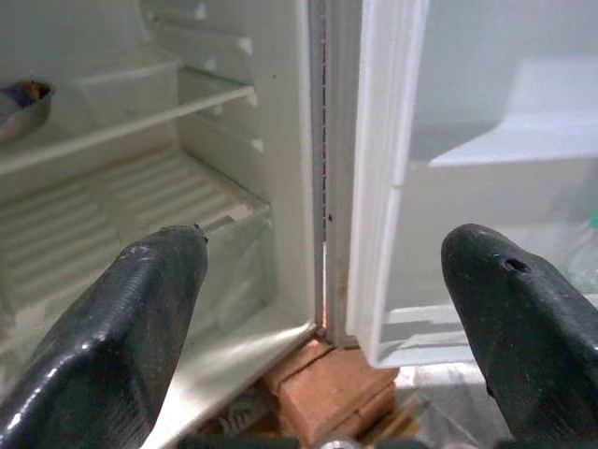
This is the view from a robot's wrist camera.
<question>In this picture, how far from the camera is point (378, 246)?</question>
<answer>about 42.2 centimeters</answer>
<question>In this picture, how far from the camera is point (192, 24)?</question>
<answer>about 47.9 centimeters</answer>
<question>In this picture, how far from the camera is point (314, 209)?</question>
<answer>about 50.9 centimeters</answer>
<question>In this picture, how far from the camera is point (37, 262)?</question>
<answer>about 49.0 centimeters</answer>
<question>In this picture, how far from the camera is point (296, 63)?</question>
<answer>about 40.2 centimeters</answer>
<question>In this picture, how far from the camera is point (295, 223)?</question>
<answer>about 54.6 centimeters</answer>
